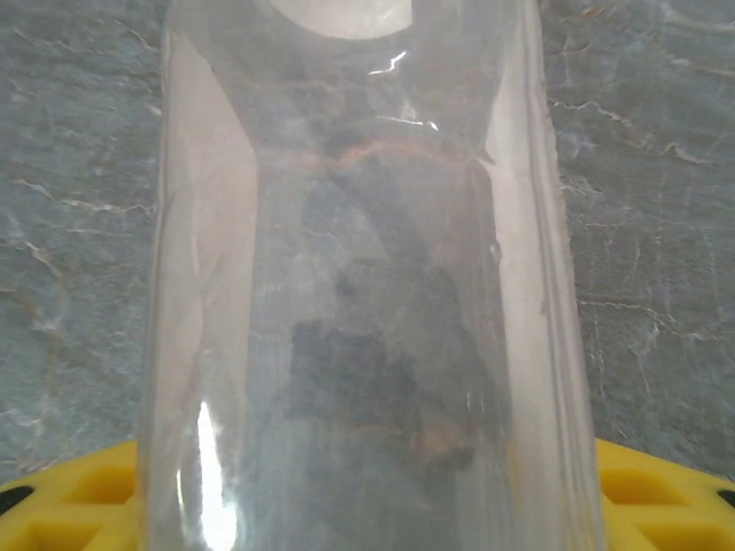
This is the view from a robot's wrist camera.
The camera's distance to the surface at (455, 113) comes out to 7.1 inches.
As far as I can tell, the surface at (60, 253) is 7.3 inches from the camera.
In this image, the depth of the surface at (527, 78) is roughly 7.3 inches.
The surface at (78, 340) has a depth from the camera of 6.8 inches.
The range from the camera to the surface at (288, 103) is 7.5 inches.
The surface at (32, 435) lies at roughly 6.5 inches from the camera.
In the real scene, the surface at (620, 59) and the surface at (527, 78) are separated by 1.5 inches, point to point.
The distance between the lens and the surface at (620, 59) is 7.2 inches.
